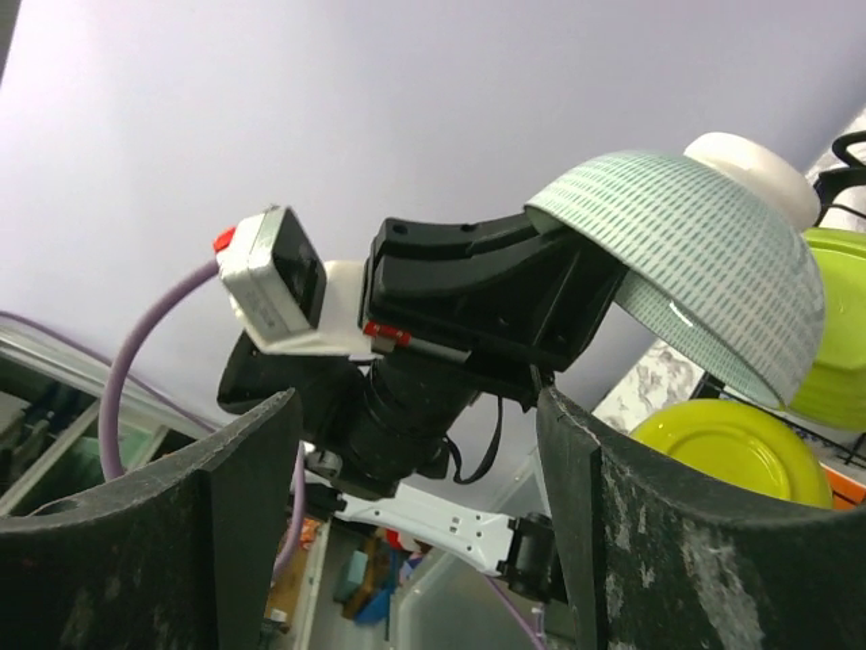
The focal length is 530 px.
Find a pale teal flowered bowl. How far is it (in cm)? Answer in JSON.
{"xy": [723, 280], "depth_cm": 13.7}
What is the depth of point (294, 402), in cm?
14.1
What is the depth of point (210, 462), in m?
0.092
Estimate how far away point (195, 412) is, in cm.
85.6
